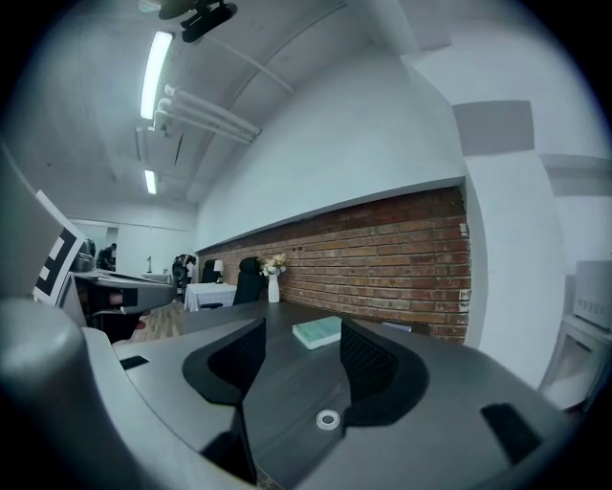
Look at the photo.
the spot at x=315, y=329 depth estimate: 586 millimeters
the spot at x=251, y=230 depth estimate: 1427 millimeters
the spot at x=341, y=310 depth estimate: 867 millimeters
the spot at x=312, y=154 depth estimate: 945 millimeters
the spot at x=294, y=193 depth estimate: 1038 millimeters
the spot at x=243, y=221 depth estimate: 1582 millimeters
